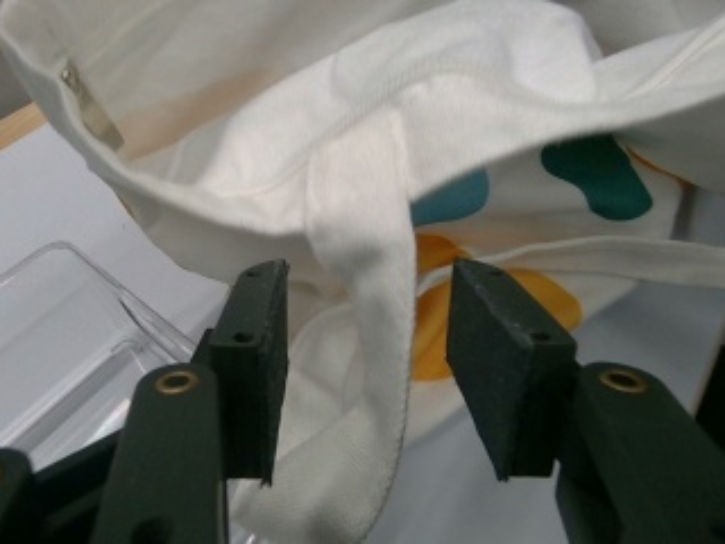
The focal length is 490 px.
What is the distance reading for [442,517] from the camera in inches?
7.83

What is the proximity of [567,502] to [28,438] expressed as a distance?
0.822ft

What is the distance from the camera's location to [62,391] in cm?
24.2

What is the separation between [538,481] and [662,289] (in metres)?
0.122

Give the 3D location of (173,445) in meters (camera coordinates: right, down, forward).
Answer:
(-0.022, 0.020, 0.054)

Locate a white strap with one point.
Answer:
(365, 259)

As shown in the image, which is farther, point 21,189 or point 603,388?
point 21,189

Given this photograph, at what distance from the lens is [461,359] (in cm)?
9.9

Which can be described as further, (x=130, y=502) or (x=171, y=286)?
(x=171, y=286)

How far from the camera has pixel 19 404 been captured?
0.238 metres

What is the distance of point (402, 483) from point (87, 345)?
7.21 inches

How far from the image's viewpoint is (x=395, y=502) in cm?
20.4

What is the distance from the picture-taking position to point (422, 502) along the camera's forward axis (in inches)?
8.00

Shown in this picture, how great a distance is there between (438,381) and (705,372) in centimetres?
11.8

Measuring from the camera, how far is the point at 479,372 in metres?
0.090

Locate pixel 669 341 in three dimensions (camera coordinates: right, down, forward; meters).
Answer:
(0.143, 0.032, 0.241)

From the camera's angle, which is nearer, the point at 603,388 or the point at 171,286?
the point at 603,388

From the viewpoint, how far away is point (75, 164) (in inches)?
14.48
